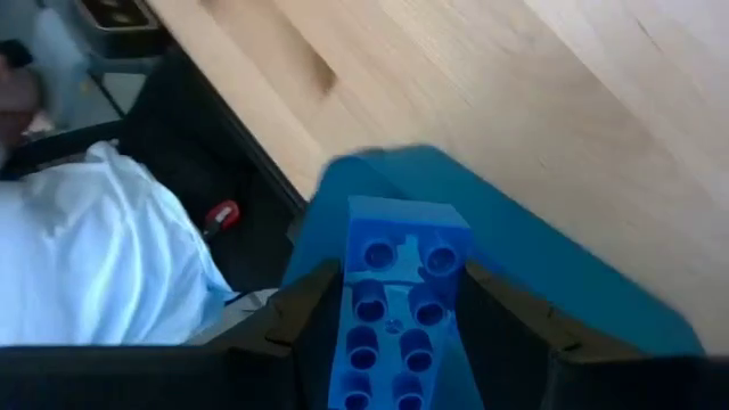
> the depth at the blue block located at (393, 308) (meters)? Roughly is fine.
0.10 m.
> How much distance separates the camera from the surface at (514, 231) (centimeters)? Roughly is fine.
16 cm.
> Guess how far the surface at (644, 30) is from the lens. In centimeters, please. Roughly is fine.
14 cm.
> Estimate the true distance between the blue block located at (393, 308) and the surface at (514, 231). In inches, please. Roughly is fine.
3 in.
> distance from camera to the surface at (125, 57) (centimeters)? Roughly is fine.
29 cm.
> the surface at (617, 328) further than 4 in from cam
Yes.
